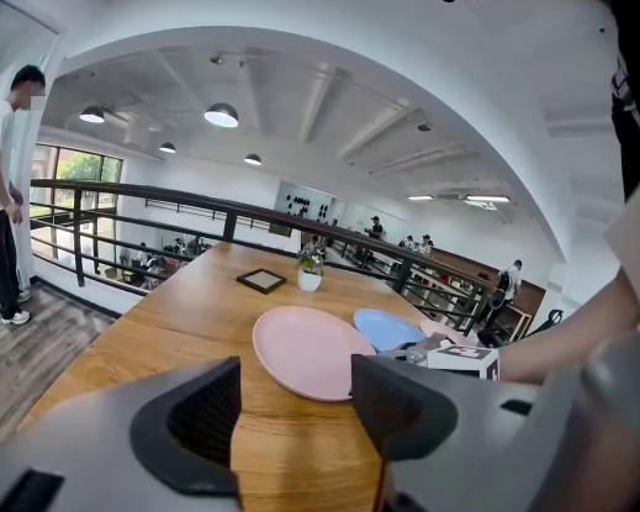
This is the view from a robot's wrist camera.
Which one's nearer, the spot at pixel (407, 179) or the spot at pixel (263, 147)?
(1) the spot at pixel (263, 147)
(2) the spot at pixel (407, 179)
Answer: (1)
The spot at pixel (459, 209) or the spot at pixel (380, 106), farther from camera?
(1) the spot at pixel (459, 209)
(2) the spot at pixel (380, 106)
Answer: (1)
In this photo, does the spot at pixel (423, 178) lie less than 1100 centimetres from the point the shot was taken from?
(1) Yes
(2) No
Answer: (1)
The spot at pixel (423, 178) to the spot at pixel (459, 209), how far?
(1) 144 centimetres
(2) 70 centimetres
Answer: (1)
